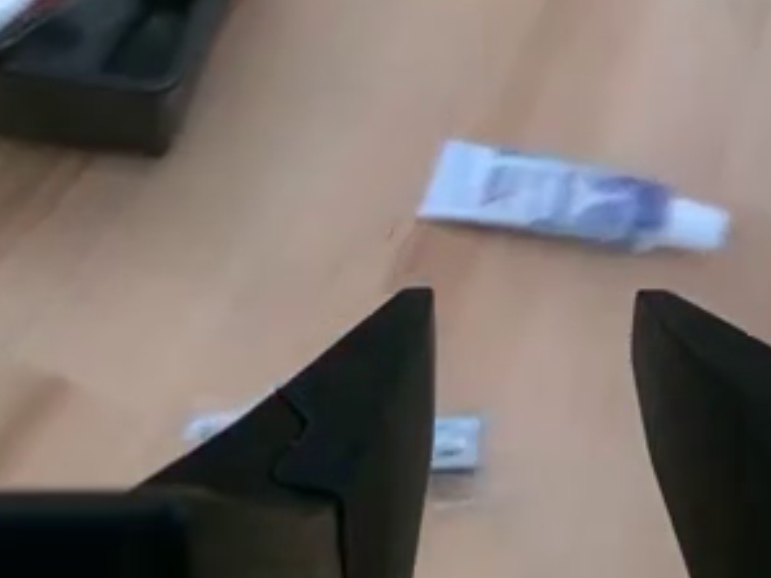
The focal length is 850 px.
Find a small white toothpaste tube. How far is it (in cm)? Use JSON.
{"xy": [498, 188], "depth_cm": 28.9}
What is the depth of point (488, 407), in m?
0.252
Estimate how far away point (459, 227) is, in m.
0.289
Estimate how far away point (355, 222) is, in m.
0.285
